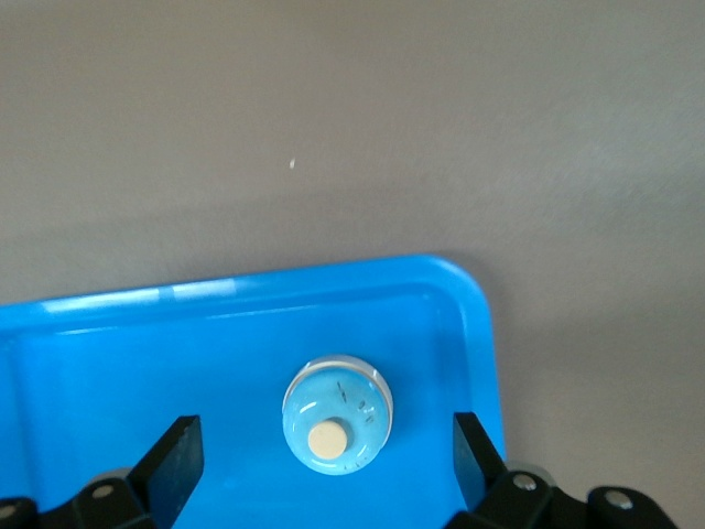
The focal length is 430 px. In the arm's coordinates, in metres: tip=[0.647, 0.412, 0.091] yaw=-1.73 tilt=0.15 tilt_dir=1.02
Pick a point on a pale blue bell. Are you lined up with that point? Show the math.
Pale blue bell: pixel (337, 416)
Going straight down, the gripper lands at: (353, 366)
Error right in the image ≈ -0.006 m
Error up in the image ≈ -0.020 m
Image right, in the arm's axes = (cos(yaw), sin(yaw)) = (cos(-1.73), sin(-1.73)) = (-0.159, -0.987)
Image up, in the arm's axes = (-sin(yaw), cos(yaw)) = (0.987, -0.159)
Move = error right × image right + error up × image up = -0.006 × (-0.159, -0.987) + (-0.020) × (0.987, -0.159) = (-0.019, 0.009) m
New position = tip + move = (0.647, 0.412) + (-0.019, 0.009) = (0.628, 0.421) m
Distance to move = √((-0.019)² + 0.009²) = 0.021 m
Lined up (within 0.02 m)? 0.021 ≥ 0.02, so no
